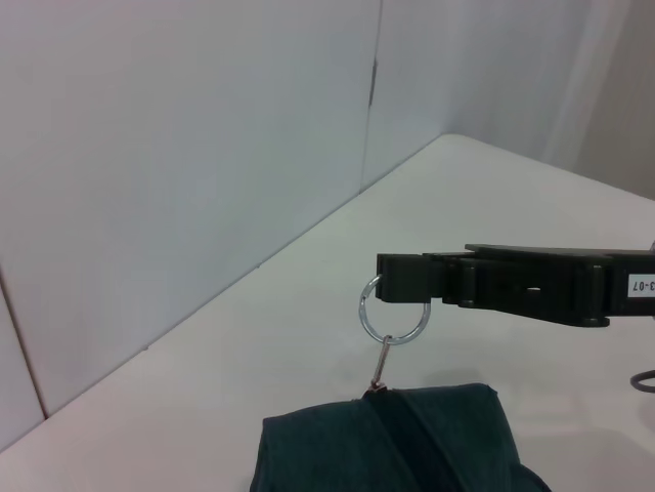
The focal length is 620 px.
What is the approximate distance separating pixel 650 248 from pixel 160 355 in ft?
1.595

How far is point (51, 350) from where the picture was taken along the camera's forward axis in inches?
15.91

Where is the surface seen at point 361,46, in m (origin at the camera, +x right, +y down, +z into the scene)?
(0.035, -0.176, 0.545)

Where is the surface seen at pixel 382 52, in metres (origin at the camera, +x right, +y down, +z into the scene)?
(0.056, -0.181, 0.578)

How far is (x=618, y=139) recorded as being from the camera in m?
1.375

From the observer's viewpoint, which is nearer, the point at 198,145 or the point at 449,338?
the point at 198,145

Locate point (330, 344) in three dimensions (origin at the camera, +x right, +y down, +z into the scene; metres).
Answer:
(0.007, 0.077, 0.501)

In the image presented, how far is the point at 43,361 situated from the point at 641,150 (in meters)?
1.319

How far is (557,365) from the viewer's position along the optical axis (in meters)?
0.503

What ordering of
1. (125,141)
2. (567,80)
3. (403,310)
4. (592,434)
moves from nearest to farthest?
(125,141)
(592,434)
(403,310)
(567,80)

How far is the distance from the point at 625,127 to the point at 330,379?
45.34 inches

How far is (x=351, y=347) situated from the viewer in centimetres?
49.9

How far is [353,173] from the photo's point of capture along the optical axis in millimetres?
639

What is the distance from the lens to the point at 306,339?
50.3 cm

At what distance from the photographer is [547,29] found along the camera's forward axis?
0.926 meters

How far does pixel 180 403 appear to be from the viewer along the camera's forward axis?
0.446 meters

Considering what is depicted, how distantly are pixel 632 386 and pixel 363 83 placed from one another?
0.342 m

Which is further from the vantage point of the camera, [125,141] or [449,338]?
[449,338]

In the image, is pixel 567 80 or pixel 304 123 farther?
pixel 567 80

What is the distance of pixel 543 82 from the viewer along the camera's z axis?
103.2 cm

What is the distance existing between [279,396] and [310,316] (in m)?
0.086

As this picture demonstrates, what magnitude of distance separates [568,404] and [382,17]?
355 millimetres

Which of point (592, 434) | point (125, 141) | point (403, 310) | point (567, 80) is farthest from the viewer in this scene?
point (567, 80)
